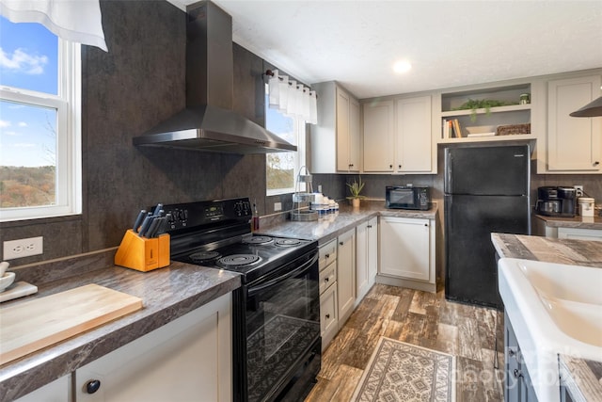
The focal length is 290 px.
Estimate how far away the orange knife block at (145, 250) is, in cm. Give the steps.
Edges: (114, 254), (170, 254)
Real span ≈ 25.8 cm
Span in pixels = 170 - 114 = 56 px
Distance = focal length * real span / span in pixels = 290 * 25.8 / 56 = 133.6 cm
